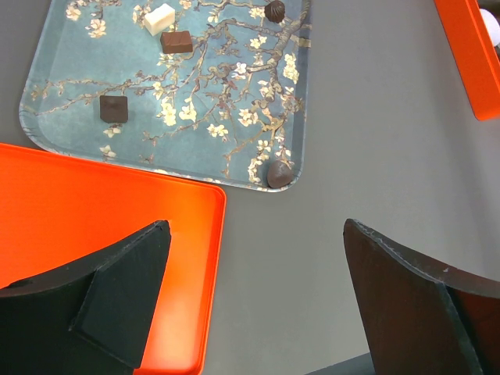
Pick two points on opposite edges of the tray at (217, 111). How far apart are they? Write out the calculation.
True size ≈ 31.6 cm
Opposite edges: (27, 80), (305, 96)
Size in the image = √((305 − 27)² + (96 − 80)²) = 278 px
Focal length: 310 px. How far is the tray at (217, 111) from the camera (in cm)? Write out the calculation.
Distance from the camera = focal length × true size ÷ size in the image = 310 × 31.6 ÷ 278 = 35.2 cm
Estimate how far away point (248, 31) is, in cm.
40.9
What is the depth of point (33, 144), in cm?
30.1
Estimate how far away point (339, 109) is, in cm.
44.0
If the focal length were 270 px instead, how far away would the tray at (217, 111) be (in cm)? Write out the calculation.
Distance from the camera = focal length × true size ÷ size in the image = 270 × 31.6 ÷ 278 = 30.7 cm
